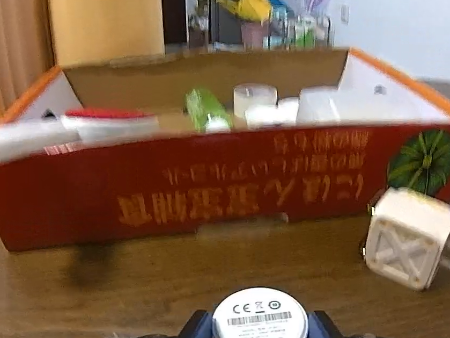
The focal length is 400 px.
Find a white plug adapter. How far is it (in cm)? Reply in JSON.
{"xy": [411, 239], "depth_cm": 20.0}
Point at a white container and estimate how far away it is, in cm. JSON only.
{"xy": [322, 105], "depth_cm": 25.2}
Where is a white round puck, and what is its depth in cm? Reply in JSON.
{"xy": [260, 333], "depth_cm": 14.6}
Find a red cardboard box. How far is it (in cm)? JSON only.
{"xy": [209, 191], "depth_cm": 23.2}
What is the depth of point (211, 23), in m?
2.794
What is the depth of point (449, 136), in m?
0.245
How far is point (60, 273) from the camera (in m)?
0.218
